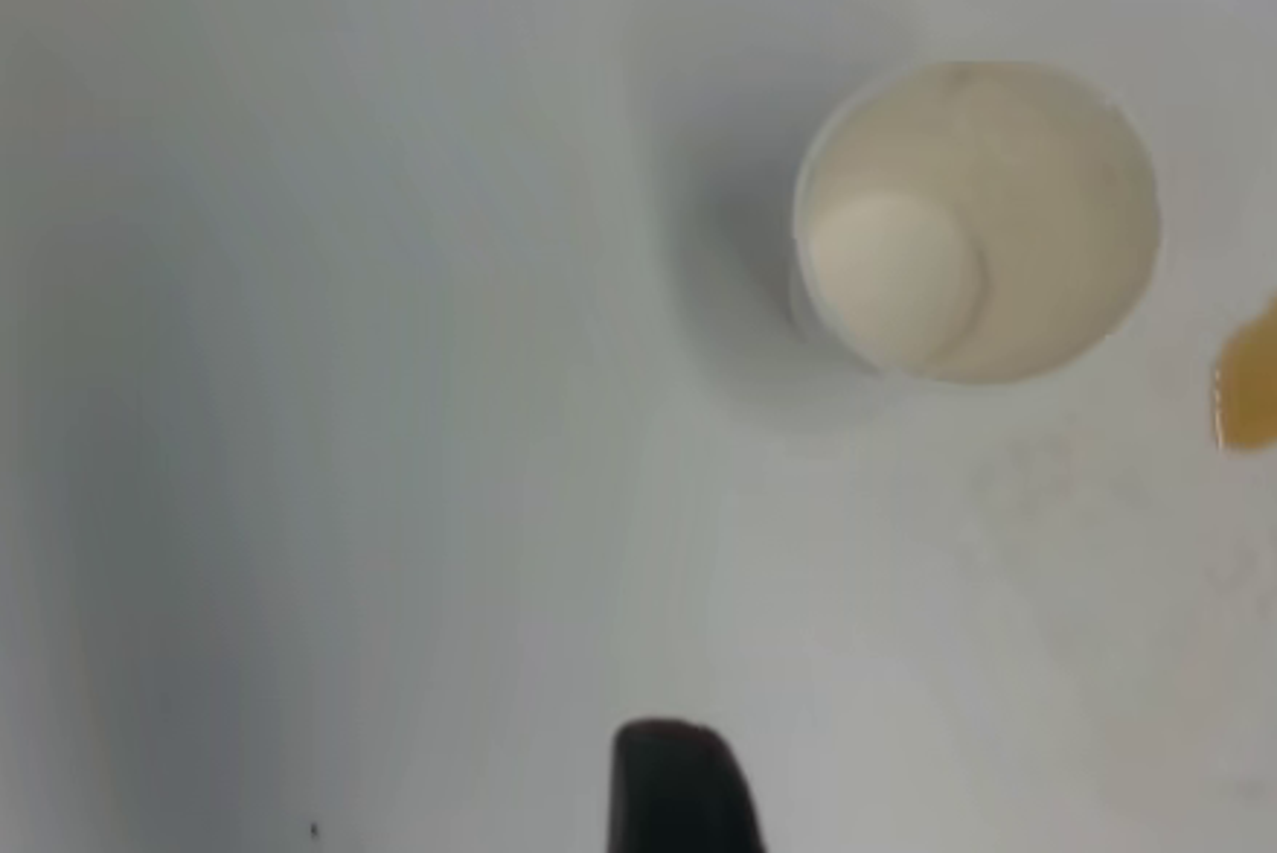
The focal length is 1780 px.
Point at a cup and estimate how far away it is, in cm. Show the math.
Pixel: (978, 213)
Edge pixels: (975, 62), (975, 382)
Size in the image = 382 - 62 = 320 px
Physical size: about 9.3 cm
Distance from the camera = focal length * physical size / size in the image = 1780 * 9.3 / 320 = 51.7 cm
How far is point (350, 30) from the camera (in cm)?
57.9
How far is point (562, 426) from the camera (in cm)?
56.6
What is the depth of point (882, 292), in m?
0.556
